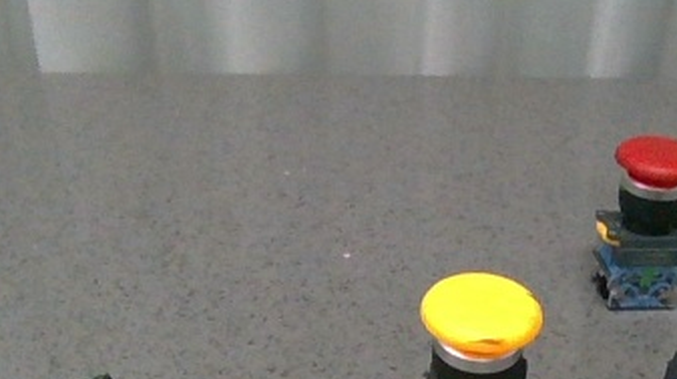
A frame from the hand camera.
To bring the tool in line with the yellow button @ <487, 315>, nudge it right.
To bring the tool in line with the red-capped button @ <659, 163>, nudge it right.
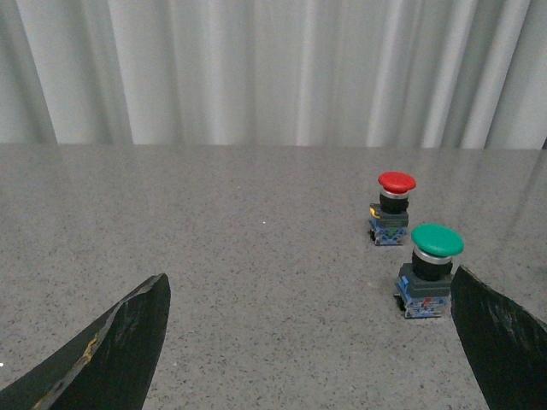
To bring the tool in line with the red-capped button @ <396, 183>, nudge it right.
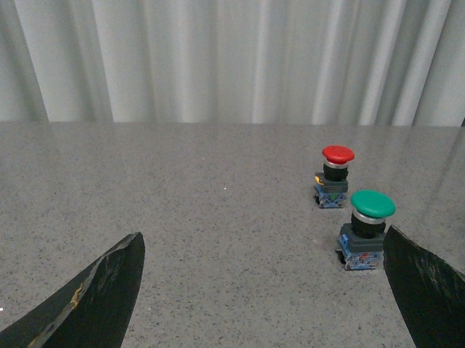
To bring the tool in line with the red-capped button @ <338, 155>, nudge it right.
